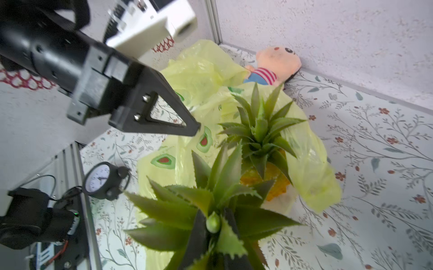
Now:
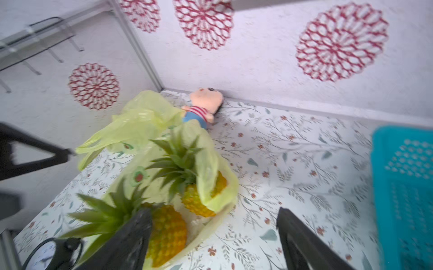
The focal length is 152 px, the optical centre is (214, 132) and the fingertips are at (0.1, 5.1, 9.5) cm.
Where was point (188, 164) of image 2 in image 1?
[270, 137]
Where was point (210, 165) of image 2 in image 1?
[314, 147]
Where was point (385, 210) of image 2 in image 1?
out of view
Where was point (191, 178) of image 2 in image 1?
[268, 156]
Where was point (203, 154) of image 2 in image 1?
[300, 129]
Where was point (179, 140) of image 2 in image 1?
[272, 102]
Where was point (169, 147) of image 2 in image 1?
[251, 109]
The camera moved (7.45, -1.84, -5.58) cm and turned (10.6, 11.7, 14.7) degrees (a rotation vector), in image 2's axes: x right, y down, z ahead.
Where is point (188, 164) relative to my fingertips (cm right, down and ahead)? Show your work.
In image 1: (270, 137)
Lens distortion: small
Without the rotation = (270, 137) rotated by (-10.6, -11.7, -14.7) degrees = (241, 154)
Disparity in x = 241 - 188 = 53 px
Pixels from centre = 241 - 214 = 27 px
Depth = (focal length * move right - pixels from centre * move ahead) / disparity = (152 * 7.45 - 27 * (-5.58)) / 53 = (1132.4 - (-150.66)) / 53 = 1283.06 / 53 = 24.2 cm
Right of the camera ~ -4.2 cm
Down from the camera ~ 4.8 cm
Offset = (right, down, depth) - fingertips = (-4.2, 4.8, 24.2) - (0.1, 5.1, 9.5) = (-4.3, -0.3, 14.7) cm
Would closing now pinch that exact spot? no
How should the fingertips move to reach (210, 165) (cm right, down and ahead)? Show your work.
In image 1: (314, 147)
Lens distortion: small
Without the rotation = (314, 147) rotated by (-10.6, -11.7, -14.7) degrees = (280, 153)
Disparity in x = 280 - 210 = 70 px
Pixels from centre = 280 - 214 = 66 px
Depth = (focal length * move right - pixels from centre * move ahead) / disparity = (152 * 7.45 - 66 * (-5.58)) / 70 = (1132.4 - (-368.28)) / 70 = 1500.68 / 70 = 21.4 cm
Right of the camera ~ -0.5 cm
Down from the camera ~ 4.4 cm
Offset = (right, down, depth) - fingertips = (-0.5, 4.4, 21.4) - (0.1, 5.1, 9.5) = (-0.6, -0.7, 11.9) cm
Would closing now pinch that exact spot? no
